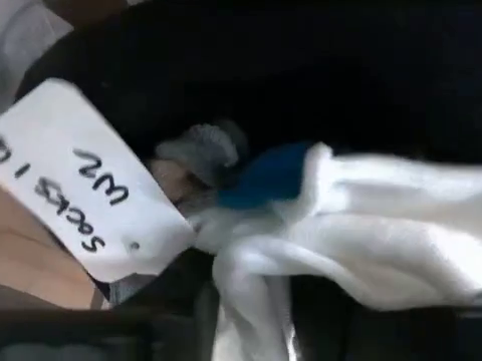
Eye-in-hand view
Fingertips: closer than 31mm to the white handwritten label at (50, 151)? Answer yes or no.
No.
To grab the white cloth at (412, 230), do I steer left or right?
Right.
